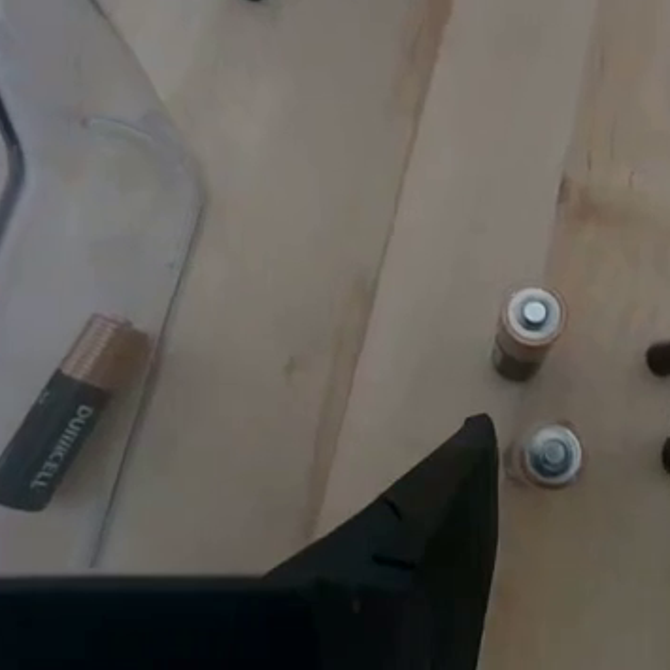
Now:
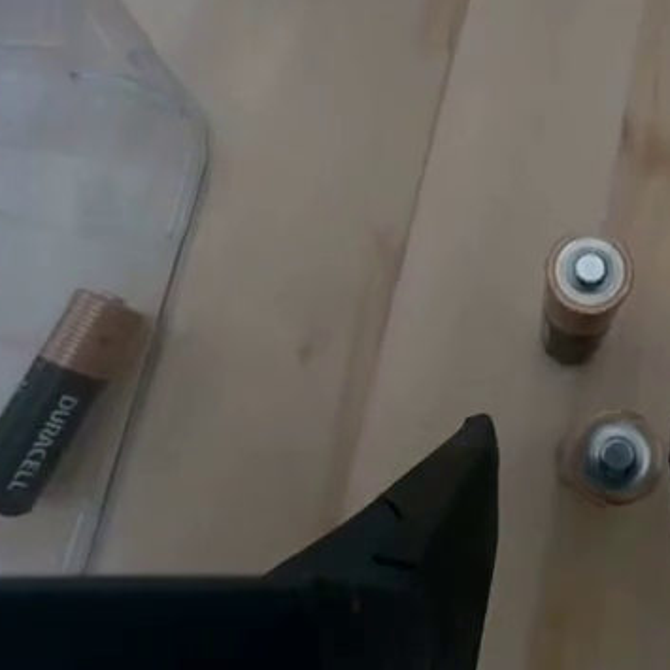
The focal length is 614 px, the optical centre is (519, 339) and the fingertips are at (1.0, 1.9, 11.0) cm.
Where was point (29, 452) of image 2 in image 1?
[50, 455]
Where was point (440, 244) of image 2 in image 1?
[408, 282]
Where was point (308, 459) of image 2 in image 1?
[291, 464]
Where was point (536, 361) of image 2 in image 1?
[488, 379]
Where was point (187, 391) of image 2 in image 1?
[186, 403]
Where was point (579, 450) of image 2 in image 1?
[524, 449]
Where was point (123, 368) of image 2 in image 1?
[129, 383]
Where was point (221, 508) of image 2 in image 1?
[217, 506]
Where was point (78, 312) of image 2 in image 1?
[93, 334]
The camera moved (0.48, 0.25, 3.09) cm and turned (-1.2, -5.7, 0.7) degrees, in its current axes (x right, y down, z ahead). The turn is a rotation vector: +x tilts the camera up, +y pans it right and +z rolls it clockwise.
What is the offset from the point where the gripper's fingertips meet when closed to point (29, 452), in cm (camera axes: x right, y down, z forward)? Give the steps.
In image 1: (50, 455)
Lens distortion: small
Corrected for the turn = (50, 455) rotated by (1.2, 5.7, -0.7) degrees = (143, 439)
Parallax in x = 143 - 29 = 114 px
Pixels from centre = 143 - 519 = -376 px
Depth = (focal length * move right - pixels from centre * move ahead) / parallax = (614 * 0.48 - (-376) * 3.09) / 114 = (294.72 - (-1161.84)) / 114 = 1456.56 / 114 = 12.8 cm
Right of the camera ~ -10.4 cm
Down from the camera ~ 2.4 cm
Offset = (right, down, depth) - fingertips = (-10.4, 2.4, 12.8) - (1.0, 1.9, 11.0) = (-11.4, 0.5, 1.8) cm
Between the fingers? no
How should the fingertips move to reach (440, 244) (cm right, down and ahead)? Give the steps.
In image 1: (408, 282)
Lens distortion: small
Corrected for the turn = (408, 282) rotated by (1.2, 5.7, -0.7) degrees = (469, 271)
Parallax in x = 469 - 440 = 29 px
Pixels from centre = 469 - 519 = -50 px
Depth = (focal length * move right - pixels from centre * move ahead) / parallax = (614 * 0.48 - (-50) * 3.09) / 29 = (294.72 - (-154.5)) / 29 = 449.22 / 29 = 15.5 cm
Right of the camera = (x - centre x) * depth / focal length = (440 - 519) * 15.5 / 614 = -2.0 cm
Down from the camera = (y - centre y) * depth / focal length = (244 - 339) * 15.5 / 614 = -2.4 cm
Offset = (right, down, depth) - fingertips = (-2.0, -2.4, 15.5) - (1.0, 1.9, 11.0) = (-3.0, -4.3, 4.5) cm
Between the fingers? no
